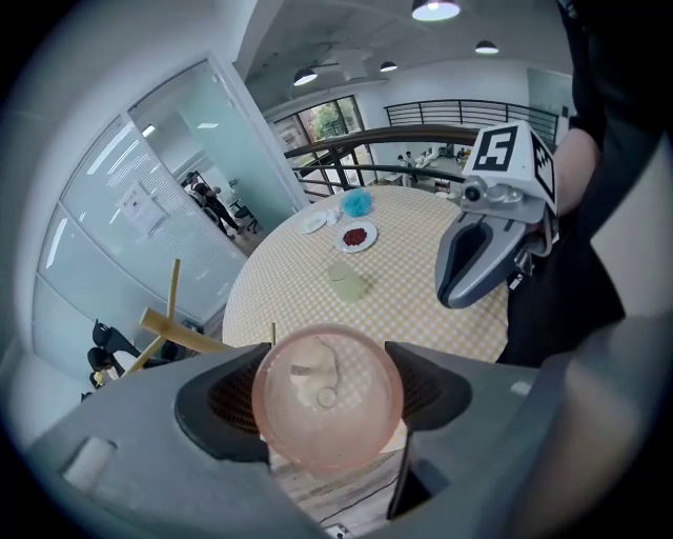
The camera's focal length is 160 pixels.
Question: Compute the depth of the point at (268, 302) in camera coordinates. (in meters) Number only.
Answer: 0.527

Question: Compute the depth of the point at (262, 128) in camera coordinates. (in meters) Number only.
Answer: 1.247

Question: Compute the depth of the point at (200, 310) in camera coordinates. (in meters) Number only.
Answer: 1.741

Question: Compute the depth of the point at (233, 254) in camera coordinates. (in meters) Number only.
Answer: 1.739

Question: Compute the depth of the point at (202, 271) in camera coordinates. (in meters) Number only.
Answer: 1.583

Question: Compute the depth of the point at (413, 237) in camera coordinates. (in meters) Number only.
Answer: 0.464

